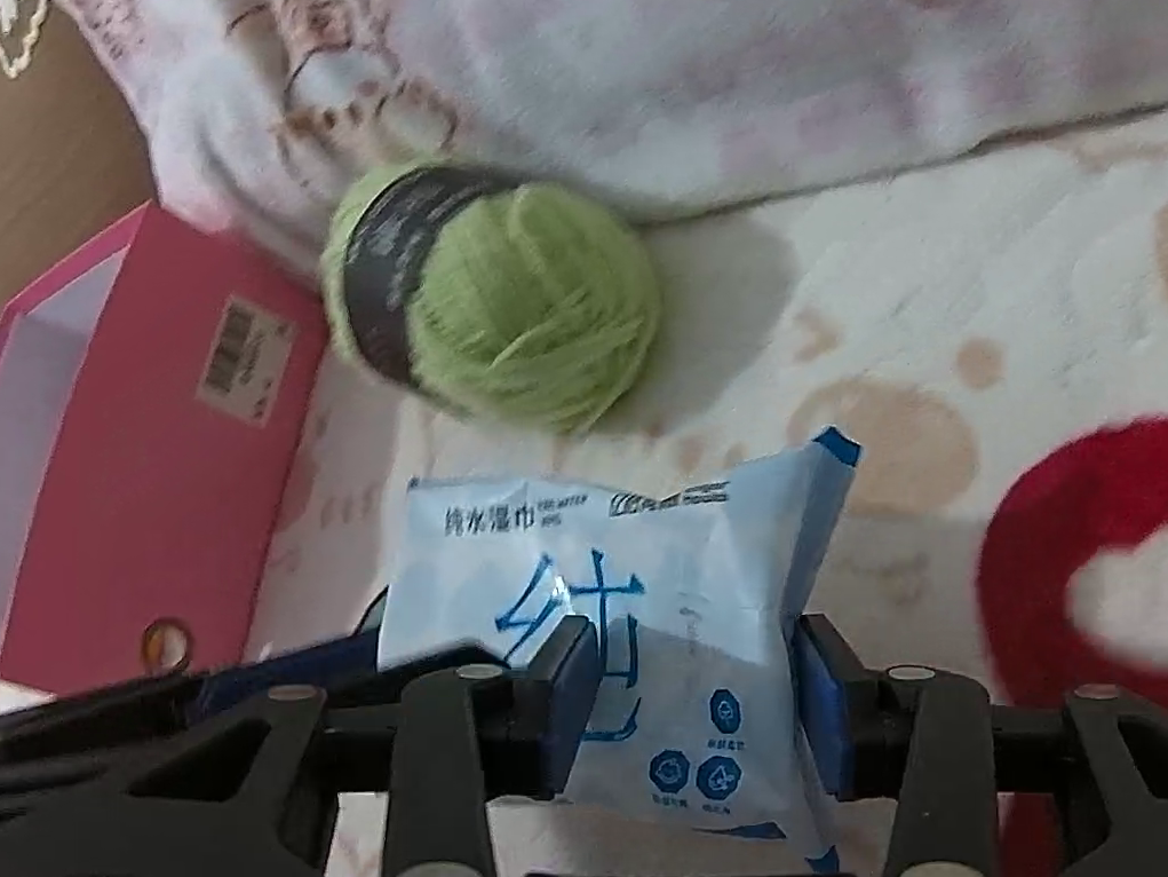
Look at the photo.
> In the camera image, is it false that the blue pack at pixel <697, 581> isn't on the yarn at pixel <475, 285>'s right?
yes
> If the photo were rotated 90 degrees clockwise, which would be further right: the yarn at pixel <475, 285> or the blue pack at pixel <697, 581>?
the yarn
> Coming at the yarn at pixel <475, 285> from the same side as the blue pack at pixel <697, 581>: is that the right or left in the camera image?
right
> If a pan meant to centre the box at pixel <100, 534> went the right way but far too far, which edge of the view would the box at pixel <100, 534> drift toward, right or left?
right
> Which way should the gripper drift, left or right, to steer clear of the box at pixel <100, 534>?
right
